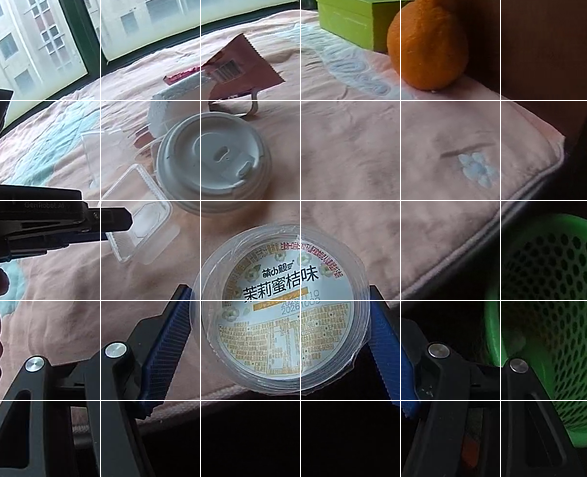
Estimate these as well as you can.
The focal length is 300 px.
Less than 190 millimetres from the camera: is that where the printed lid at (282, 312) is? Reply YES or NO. YES
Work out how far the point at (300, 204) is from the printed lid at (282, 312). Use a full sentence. The actual distance between the point at (300, 204) and the printed lid at (282, 312) is close to 132 millimetres.
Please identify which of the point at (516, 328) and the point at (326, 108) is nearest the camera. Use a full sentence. Of the point at (516, 328) and the point at (326, 108), the lower depth value goes to the point at (326, 108).
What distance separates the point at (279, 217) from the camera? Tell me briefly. The camera depth at the point at (279, 217) is 224 millimetres.
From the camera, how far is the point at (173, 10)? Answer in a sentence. The distance between the camera and the point at (173, 10) comes out to 541 millimetres.
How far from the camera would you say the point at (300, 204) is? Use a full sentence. The camera sees the point at (300, 204) at a depth of 230 millimetres.
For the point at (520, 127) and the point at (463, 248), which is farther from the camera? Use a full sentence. Between the point at (520, 127) and the point at (463, 248), the one lying at greater depth is the point at (520, 127).
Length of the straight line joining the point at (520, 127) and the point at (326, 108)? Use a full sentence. The straight-line distance between the point at (520, 127) and the point at (326, 108) is 231 millimetres.
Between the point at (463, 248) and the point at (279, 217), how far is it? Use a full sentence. The distance from the point at (279, 217) to the point at (463, 248) is 139 millimetres.
